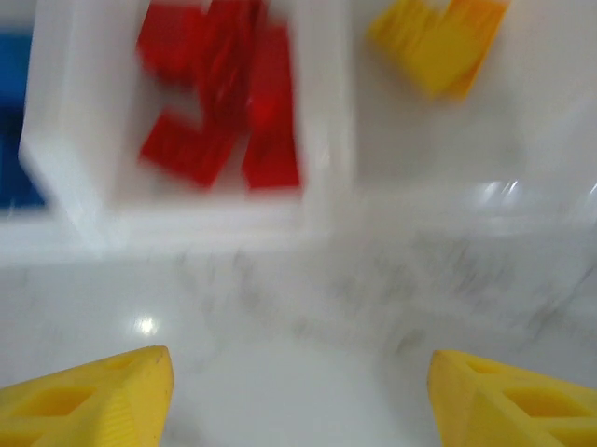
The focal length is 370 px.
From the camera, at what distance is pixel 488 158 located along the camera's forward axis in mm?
206

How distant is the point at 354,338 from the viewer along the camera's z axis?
19.9 centimetres

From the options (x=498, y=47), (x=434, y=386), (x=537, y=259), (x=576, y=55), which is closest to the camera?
(x=434, y=386)

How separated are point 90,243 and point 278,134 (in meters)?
0.11

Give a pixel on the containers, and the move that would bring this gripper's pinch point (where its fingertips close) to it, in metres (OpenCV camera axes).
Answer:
(323, 94), offset (0.009, -0.087, 0.048)

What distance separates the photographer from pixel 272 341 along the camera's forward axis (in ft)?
0.67

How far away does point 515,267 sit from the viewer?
195mm

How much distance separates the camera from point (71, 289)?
0.23 meters

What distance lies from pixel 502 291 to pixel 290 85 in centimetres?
15.4

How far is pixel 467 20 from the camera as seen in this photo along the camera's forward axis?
207mm

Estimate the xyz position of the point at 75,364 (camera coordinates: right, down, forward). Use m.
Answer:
(-0.133, 0.082, 0.216)

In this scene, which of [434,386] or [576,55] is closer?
[434,386]

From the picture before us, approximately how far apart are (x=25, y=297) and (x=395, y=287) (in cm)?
22.7

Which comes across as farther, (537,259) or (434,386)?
(537,259)

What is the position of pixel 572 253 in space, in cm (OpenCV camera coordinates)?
(14.5, 1.4, 19.3)

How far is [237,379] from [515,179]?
7.48 inches

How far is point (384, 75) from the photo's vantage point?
223 millimetres

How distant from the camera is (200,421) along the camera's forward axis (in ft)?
0.66
